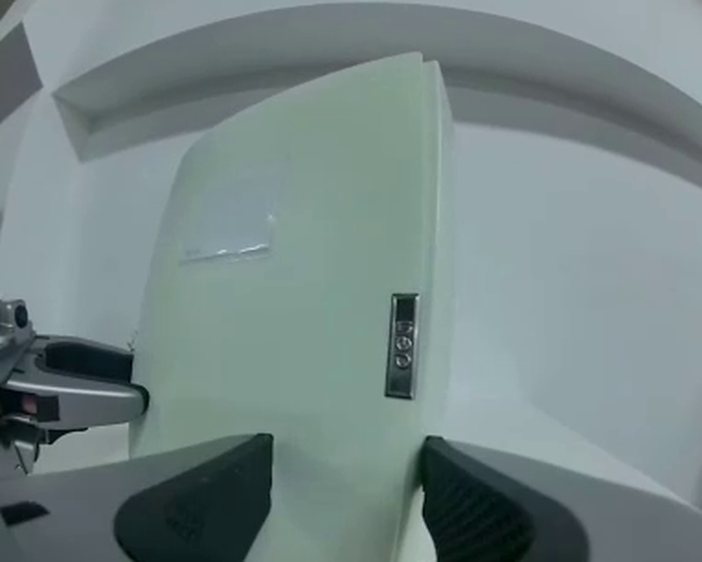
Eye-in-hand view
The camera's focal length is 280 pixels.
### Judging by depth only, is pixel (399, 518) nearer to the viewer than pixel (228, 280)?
yes

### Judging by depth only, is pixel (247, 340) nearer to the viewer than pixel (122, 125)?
yes

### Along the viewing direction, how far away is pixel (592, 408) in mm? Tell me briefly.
Approximately 452mm.

